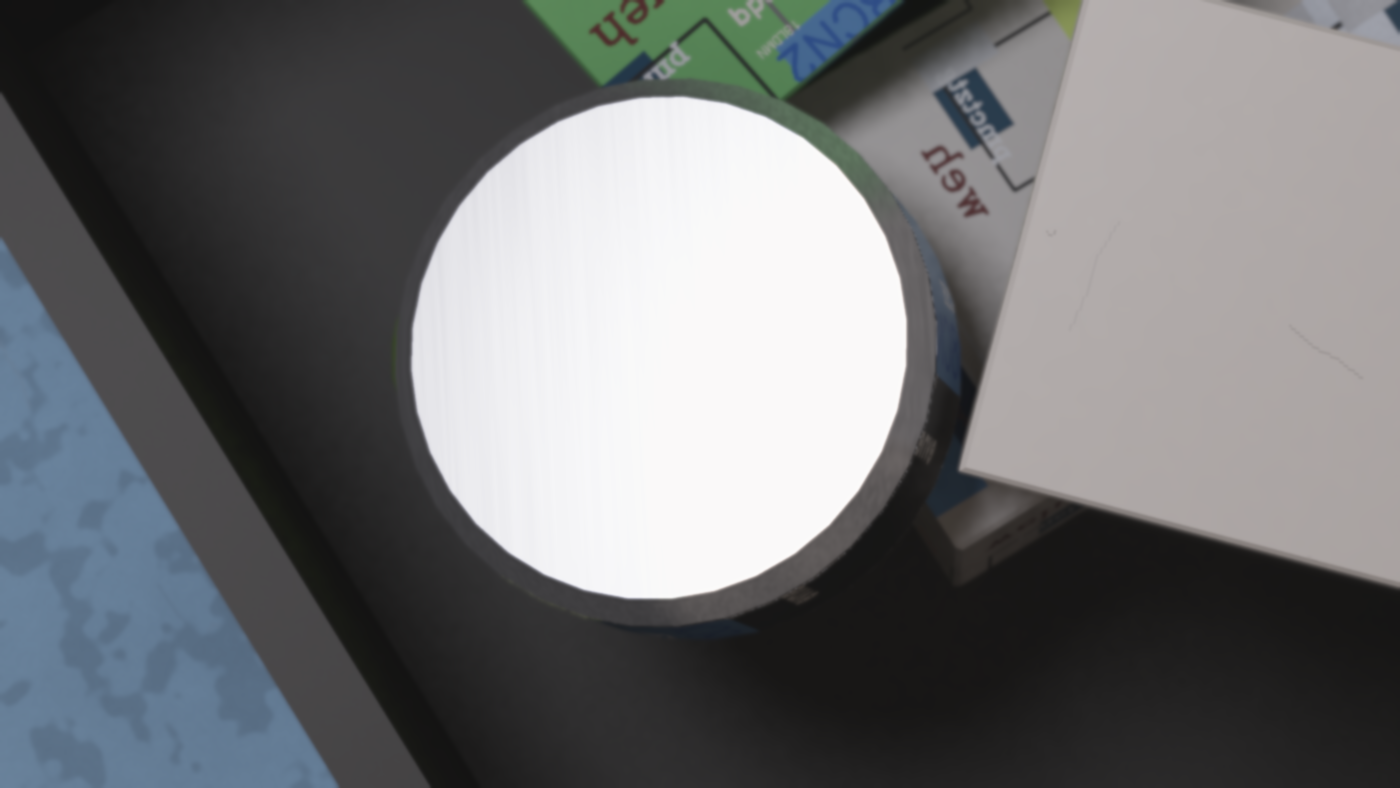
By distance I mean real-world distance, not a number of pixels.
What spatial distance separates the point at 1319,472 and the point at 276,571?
0.152 metres

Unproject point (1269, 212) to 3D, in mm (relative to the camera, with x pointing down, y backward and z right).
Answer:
(-26, -539, 80)

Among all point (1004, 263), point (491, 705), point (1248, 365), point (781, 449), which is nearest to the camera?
point (1248, 365)

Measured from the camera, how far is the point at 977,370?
631 mm

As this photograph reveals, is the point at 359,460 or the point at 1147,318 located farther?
the point at 359,460

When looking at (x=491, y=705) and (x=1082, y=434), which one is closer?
(x=1082, y=434)

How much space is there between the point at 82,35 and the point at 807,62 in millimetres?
189

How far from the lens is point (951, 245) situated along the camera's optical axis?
0.637 metres

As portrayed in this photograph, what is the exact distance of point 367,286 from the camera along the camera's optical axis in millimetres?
737

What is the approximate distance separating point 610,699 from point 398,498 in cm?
5.6

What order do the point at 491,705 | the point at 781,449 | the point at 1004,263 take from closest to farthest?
1. the point at 781,449
2. the point at 1004,263
3. the point at 491,705

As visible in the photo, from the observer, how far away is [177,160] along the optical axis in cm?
74.0

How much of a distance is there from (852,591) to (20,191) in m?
0.217

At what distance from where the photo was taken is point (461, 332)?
588 millimetres

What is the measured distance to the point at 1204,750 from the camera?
28.57 inches

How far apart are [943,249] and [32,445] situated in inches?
7.84

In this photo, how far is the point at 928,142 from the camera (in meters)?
0.642

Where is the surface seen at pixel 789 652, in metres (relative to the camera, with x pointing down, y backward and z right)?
(0.049, -0.728, 0.017)

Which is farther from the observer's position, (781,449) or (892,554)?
(892,554)

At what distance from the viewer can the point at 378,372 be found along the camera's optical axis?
0.735m

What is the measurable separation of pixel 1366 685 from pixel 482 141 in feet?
0.653

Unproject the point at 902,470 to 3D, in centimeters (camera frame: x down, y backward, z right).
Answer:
(1.2, -57.4, 3.0)

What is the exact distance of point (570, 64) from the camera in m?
0.742
